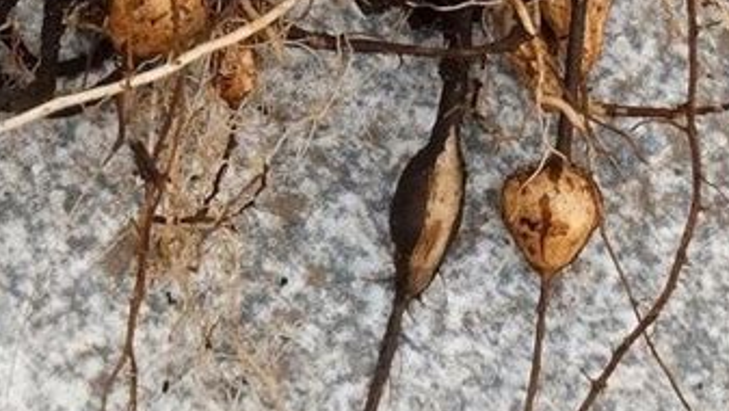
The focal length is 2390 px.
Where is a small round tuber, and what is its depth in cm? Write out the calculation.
Pixel: (550, 213)
Edges: (548, 275), (552, 158)
Span in the image = sqrt((552 - 548)^2 + (275 - 158)^2) = 117 px
Real span: about 1.6 cm
Distance from the camera = focal length * real span / span in the image = 2390 * 1.6 / 117 = 32.7 cm
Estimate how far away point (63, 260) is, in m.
0.332
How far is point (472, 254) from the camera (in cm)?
34.5
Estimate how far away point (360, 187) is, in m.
0.344
